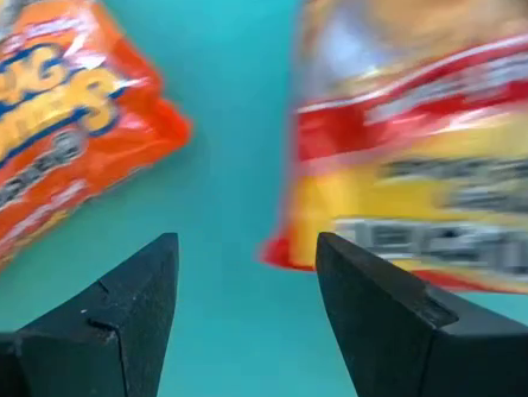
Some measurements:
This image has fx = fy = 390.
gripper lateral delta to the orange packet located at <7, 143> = 91 mm to the left
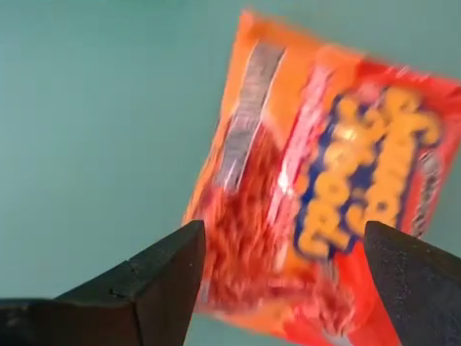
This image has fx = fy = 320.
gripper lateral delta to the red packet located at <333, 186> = 24 mm to the right
